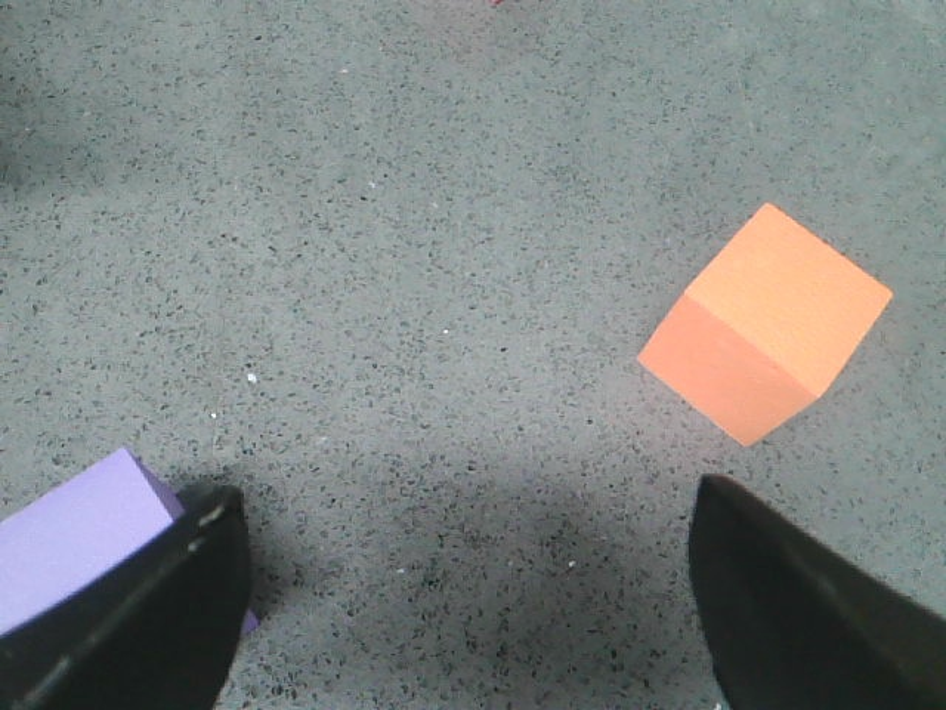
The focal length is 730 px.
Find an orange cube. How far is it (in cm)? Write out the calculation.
Location: (766, 326)
Endpoints: (702, 412), (827, 245)
Span in pixels = sqrt((827 - 702)^2 + (412 - 245)^2) = 209 px
True span ≈ 8.3 cm
Depth = focal length * true span / span in pixels = 730 * 8.3 / 209 = 29.0 cm
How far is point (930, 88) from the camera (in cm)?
42.3
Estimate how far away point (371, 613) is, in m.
0.268
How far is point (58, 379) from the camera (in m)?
0.293
